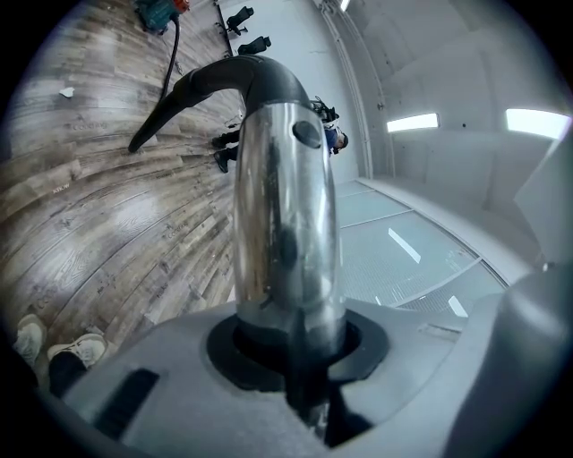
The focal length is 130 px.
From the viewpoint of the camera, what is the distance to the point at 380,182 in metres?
2.780

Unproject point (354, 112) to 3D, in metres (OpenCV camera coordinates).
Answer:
(1.611, -3.038, 2.667)

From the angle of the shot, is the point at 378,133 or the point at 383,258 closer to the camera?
the point at 383,258

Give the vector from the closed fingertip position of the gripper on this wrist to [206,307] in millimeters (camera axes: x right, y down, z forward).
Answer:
(-670, 552, 763)

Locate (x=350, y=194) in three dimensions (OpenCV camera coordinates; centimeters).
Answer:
(121.8, -72.9, 263.4)

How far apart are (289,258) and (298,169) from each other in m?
0.044

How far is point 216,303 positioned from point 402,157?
4340 mm

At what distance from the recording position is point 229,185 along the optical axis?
1628 mm

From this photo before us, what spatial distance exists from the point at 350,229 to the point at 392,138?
2991mm

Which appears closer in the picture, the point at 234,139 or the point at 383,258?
the point at 383,258

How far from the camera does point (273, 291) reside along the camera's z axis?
0.061 meters

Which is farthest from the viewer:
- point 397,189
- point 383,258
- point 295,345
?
point 397,189

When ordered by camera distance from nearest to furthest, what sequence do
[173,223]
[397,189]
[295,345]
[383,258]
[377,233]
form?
[295,345] < [173,223] < [383,258] < [377,233] < [397,189]

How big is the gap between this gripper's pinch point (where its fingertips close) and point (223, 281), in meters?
1.314

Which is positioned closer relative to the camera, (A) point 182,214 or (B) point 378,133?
(A) point 182,214

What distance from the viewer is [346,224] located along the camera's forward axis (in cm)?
175.2

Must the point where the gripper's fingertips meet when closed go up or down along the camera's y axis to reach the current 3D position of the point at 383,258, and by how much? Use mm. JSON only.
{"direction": "down", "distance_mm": 214}

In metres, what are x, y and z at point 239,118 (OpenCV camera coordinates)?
(-1.050, -2.254, 2.195)

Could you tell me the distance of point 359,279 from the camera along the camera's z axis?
1034 millimetres

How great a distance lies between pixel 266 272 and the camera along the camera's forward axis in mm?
62

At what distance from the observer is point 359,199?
233.2 cm

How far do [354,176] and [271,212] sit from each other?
420.6cm

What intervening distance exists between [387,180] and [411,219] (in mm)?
1893

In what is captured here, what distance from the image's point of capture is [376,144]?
283.9 centimetres

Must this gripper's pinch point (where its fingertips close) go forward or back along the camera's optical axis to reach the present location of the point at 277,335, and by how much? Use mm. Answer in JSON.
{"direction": "back", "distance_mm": 50}

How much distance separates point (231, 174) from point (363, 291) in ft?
6.611

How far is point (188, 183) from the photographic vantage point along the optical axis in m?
0.953
